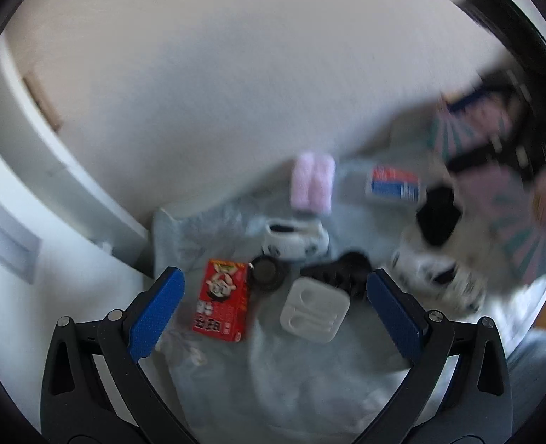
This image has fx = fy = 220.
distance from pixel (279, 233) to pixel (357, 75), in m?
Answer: 0.212 metres
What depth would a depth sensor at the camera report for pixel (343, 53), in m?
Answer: 0.175 metres
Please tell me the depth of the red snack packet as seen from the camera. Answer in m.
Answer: 0.224 metres
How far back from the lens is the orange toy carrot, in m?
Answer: I don't see any orange toy carrot in this image.
